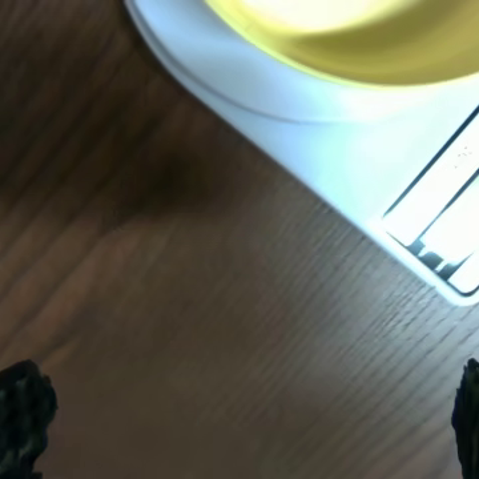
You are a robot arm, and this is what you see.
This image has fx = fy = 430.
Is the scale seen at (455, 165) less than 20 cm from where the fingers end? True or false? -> true
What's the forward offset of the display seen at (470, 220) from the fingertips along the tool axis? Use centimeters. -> Close to 8.8 cm.
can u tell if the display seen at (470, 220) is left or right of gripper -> Should be right.
